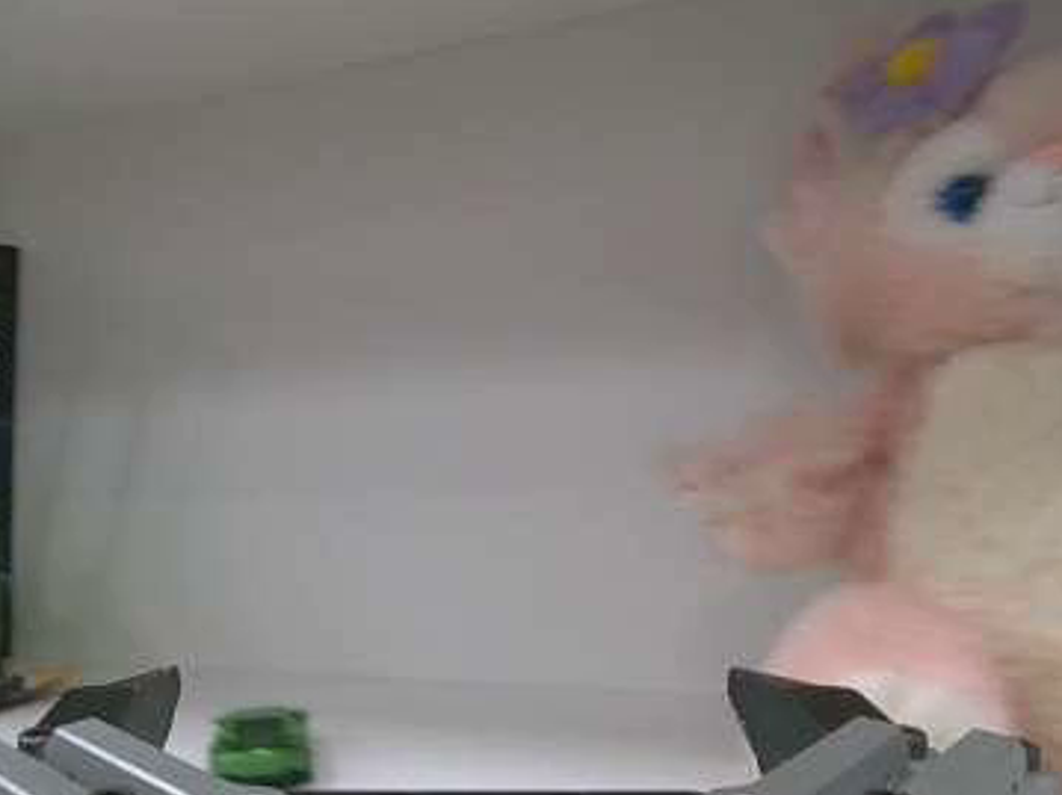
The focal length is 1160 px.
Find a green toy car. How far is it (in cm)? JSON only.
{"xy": [258, 749], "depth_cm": 42.8}
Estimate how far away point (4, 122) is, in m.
0.676
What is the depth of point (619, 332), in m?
0.547
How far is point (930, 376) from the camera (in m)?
0.390
